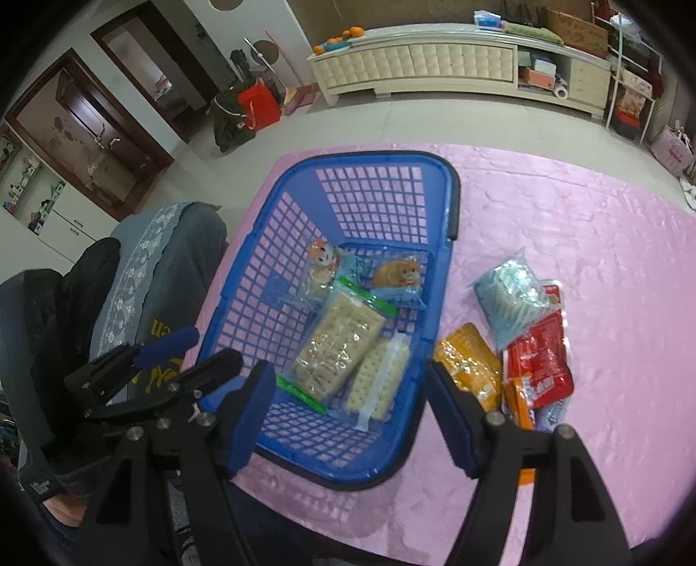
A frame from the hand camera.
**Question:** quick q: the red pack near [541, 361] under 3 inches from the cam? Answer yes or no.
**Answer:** No

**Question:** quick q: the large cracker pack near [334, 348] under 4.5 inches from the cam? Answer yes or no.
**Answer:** No

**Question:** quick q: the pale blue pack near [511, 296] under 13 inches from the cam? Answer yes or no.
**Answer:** Yes

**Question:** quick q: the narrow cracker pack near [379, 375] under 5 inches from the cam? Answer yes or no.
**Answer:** No

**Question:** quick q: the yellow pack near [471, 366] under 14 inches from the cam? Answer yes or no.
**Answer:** Yes

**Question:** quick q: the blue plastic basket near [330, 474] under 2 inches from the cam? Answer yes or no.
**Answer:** No

